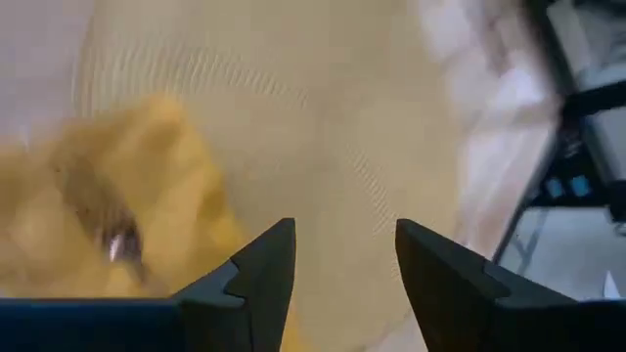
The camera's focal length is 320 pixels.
[request] Please determine whether the placemat near (342, 137) is closer to the camera than the napkin near (117, 226).
[reply] No.
[request] What's the range from the camera to pixel (285, 127)? (Unit: cm)
[reply] 27.3
[request] Tell me the distance from the viewpoint to pixel (399, 239). (Unit: cm)
[reply] 10.4
[request] depth of pixel (53, 181)
(Unit: cm)
[reply] 17.4
[request] From this vantage point, how far off is pixel (153, 162)? (Unit: cm)
[reply] 20.2
[request] For this photo, is pixel (430, 260) or pixel (379, 243) closer to the camera?
[reply] pixel (430, 260)
